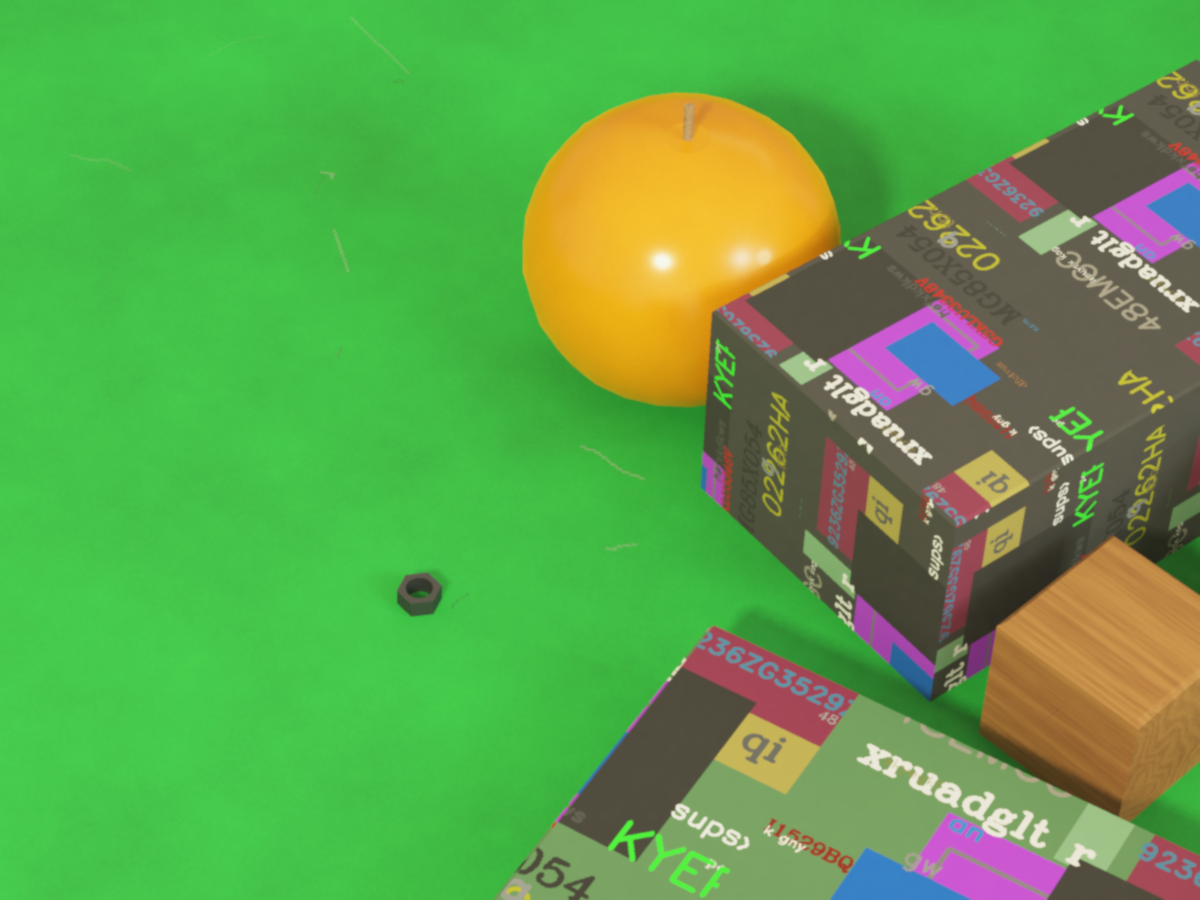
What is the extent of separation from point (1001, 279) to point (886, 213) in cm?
11.5

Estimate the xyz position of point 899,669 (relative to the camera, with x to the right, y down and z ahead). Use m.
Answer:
(0.072, 0.053, 0.758)

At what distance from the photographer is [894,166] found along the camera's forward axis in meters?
0.89

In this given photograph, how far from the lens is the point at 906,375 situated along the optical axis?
2.434ft

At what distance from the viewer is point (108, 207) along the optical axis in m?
0.87

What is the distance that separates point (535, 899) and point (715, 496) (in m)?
0.15

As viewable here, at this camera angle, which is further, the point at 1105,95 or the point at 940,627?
the point at 1105,95

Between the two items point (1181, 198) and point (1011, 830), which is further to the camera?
point (1181, 198)

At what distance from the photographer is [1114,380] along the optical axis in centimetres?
74.2

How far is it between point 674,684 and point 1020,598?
0.295 feet

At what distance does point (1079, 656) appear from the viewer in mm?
711

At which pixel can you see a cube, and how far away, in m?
(1101, 681), 0.706 m

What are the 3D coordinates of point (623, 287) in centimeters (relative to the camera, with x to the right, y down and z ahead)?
(0.6, -4.0, 77.2)

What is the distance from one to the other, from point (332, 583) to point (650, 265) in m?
0.11

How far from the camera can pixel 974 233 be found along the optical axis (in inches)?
30.61

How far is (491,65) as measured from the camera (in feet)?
3.01

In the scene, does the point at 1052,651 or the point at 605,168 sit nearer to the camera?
the point at 1052,651

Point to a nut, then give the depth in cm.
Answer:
(419, 585), 77.4 cm

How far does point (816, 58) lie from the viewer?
92.4 centimetres
